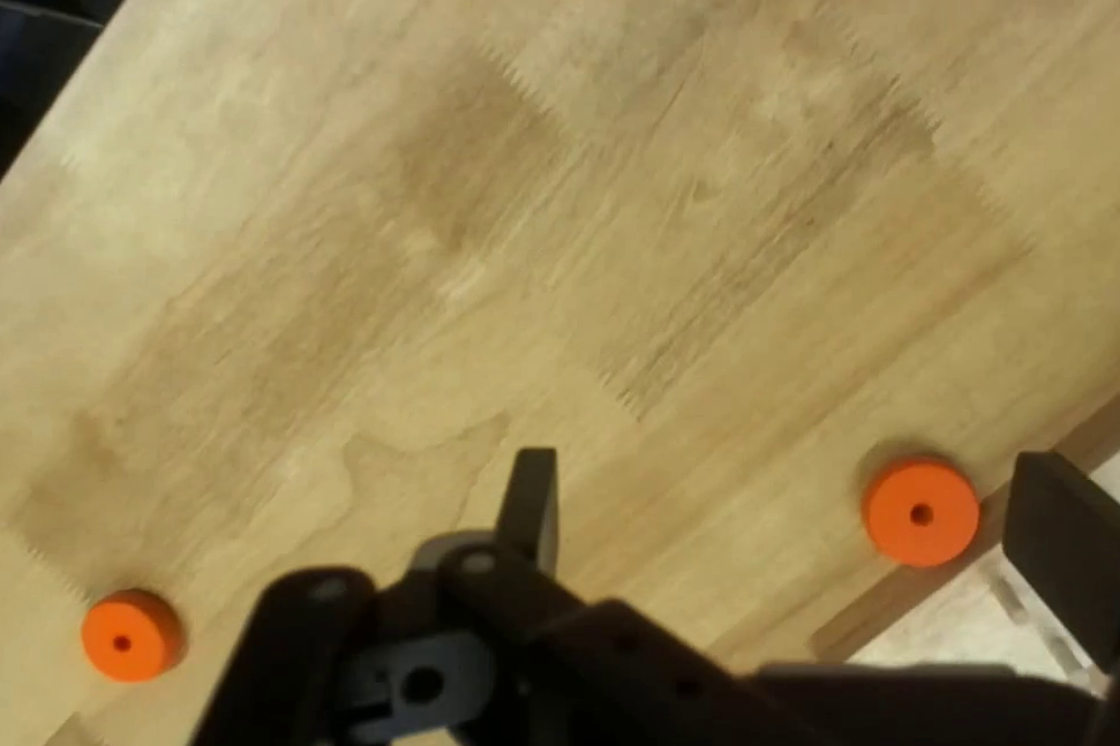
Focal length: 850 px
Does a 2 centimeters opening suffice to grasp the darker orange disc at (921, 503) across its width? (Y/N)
N
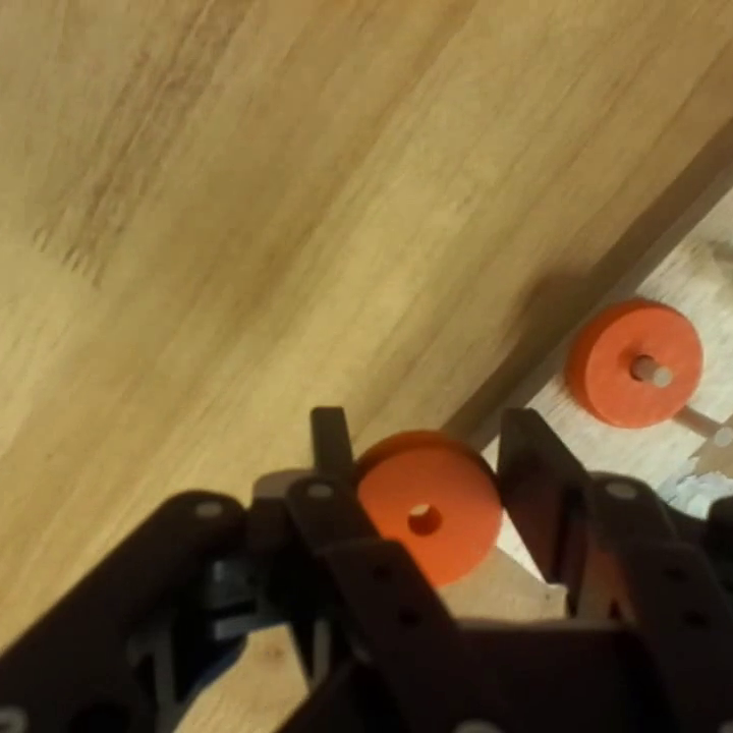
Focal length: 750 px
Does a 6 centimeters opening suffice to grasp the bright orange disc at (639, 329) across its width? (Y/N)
Y
